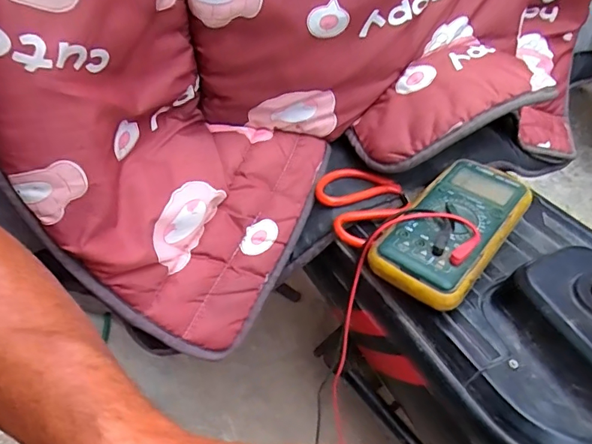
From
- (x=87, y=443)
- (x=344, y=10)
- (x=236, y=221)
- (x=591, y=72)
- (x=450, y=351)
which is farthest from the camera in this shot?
(x=591, y=72)

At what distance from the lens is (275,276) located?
0.525m

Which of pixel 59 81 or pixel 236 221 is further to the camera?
pixel 236 221

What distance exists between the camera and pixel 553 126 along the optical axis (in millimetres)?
782

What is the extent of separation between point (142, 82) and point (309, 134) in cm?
20.9

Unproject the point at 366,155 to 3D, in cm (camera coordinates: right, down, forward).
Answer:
(7.9, -7.5, 53.8)

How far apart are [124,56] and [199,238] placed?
0.192 m

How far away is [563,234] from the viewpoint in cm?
52.8

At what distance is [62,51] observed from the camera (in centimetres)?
31.7

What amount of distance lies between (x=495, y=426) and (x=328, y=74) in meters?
0.357

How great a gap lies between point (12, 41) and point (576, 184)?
1274mm

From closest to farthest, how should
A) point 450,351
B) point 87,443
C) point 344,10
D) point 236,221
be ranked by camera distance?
point 87,443
point 450,351
point 344,10
point 236,221

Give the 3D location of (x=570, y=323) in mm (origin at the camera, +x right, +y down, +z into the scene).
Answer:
(219, 81, 383)

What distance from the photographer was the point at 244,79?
1.586 ft

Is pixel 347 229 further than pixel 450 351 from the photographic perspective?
Yes

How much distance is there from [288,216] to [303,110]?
118 millimetres

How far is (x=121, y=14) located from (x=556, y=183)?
1182mm

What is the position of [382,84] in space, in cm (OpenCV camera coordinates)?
(9.7, -15.4, 53.6)

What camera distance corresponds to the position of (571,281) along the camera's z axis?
414 mm

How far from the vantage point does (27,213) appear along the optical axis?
14.62 inches

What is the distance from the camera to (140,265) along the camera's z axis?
1.414 ft

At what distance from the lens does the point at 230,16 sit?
427 millimetres
